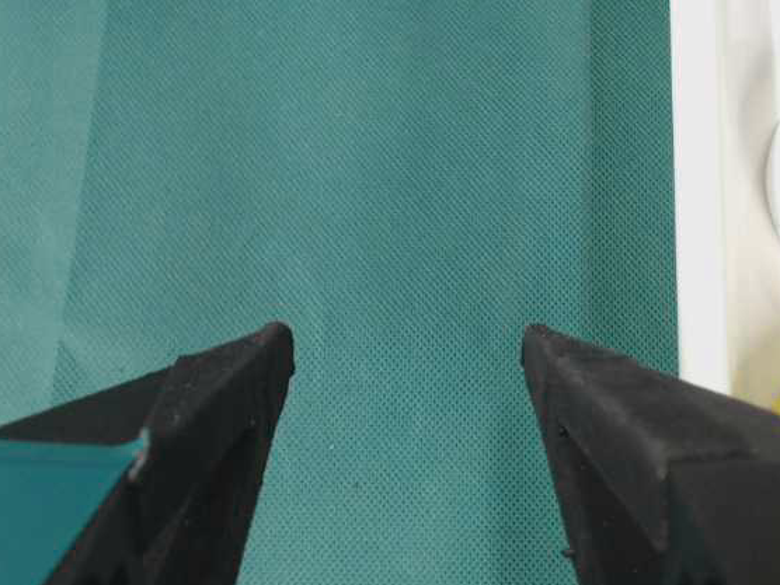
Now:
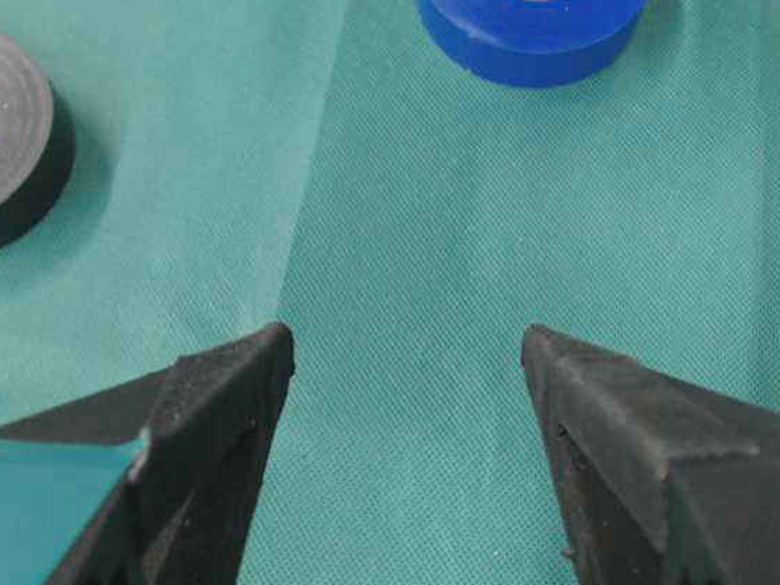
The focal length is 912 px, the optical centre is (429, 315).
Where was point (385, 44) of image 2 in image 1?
out of view
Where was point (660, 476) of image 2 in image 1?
on the gripper
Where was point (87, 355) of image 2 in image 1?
out of view
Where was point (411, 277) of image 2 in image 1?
[223, 167]
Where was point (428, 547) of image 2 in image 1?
hidden
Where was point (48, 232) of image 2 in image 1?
out of view
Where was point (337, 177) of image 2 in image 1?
[133, 64]
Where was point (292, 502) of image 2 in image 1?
hidden
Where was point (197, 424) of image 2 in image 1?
on the gripper
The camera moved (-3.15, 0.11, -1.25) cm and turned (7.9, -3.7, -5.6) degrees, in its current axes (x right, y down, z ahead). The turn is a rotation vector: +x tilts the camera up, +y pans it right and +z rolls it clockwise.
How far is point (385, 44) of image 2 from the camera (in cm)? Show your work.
In image 1: out of view, so can't triangulate
Estimated depth ≈ 29.3 cm
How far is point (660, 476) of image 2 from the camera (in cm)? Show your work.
In image 1: it moves with the camera, so can't triangulate
Estimated depth ≈ 9.2 cm
